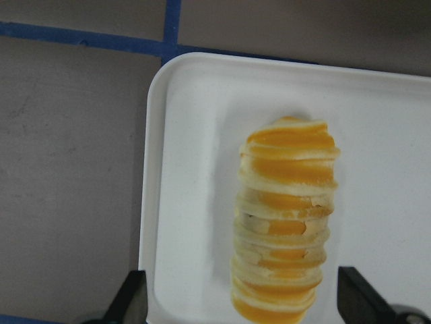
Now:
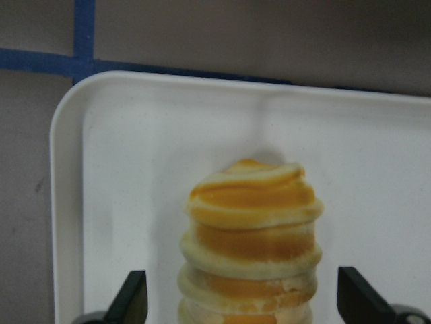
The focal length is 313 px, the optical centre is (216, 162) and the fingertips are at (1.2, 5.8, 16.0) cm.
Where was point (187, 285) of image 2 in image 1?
[243, 203]
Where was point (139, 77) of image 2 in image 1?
[212, 57]
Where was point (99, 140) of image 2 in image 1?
[178, 103]
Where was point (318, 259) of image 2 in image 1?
[335, 187]
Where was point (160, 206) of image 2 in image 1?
[219, 153]
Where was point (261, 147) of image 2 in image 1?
[295, 110]
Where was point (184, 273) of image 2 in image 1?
[240, 196]
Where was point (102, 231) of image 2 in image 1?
[176, 171]
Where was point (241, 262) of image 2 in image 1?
[284, 183]
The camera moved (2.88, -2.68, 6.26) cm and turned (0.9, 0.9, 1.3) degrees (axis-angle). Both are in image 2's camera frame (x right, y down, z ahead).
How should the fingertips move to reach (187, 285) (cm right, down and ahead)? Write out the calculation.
Match in image 1: (243, 203)
Lens distortion: small
Without the rotation = (243, 203) rotated by (-0.9, -0.9, -1.3) degrees = (239, 207)
Shift in y = 207 - 285 = -78 px
Pixels from centre = 207 - 162 = 45 px
Depth = (focal length * move down - pixels from centre * move ahead) / shift = (313 * (-2.68) - 45 * 6.26) / (-78) = (-838.84 - 281.7) / (-78) = -1120.54 / (-78) = 14.4 cm
Right of the camera = (x - centre x) * depth / focal length = (187 - 216) * 14.4 / 313 = -1.3 cm
Down from the camera = (y - centre y) * depth / focal length = (285 - 162) * 14.4 / 313 = 5.7 cm
From the fingertips = (right, down, depth) - fingertips = (-1.3, 5.7, 14.4) - (1.2, 5.8, 16.0) = (-2.5, -0.1, -1.6) cm
Would the fingertips close on that exact spot? maybe
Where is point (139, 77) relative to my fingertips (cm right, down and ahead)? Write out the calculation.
Match in image 1: (212, 57)
Lens distortion: small
Without the rotation = (212, 57) rotated by (-0.9, -0.9, -1.3) degrees = (205, 63)
Shift in x = 205 - 139 = 66 px
Pixels from centre = 205 - 216 = -11 px
Depth = (focal length * move right - pixels from centre * move ahead) / shift = (313 * 2.88 - (-11) * 6.26) / 66 = (901.44 - (-68.86)) / 66 = 970.3 / 66 = 14.7 cm
Right of the camera = (x - centre x) * depth / focal length = (139 - 216) * 14.7 / 313 = -3.6 cm
Down from the camera = (y - centre y) * depth / focal length = (77 - 162) * 14.7 / 313 = -4.0 cm
From the fingertips = (right, down, depth) - fingertips = (-3.6, -4.0, 14.7) - (1.2, 5.8, 16.0) = (-4.8, -9.8, -1.3) cm
Would the fingertips close on that exact spot? no
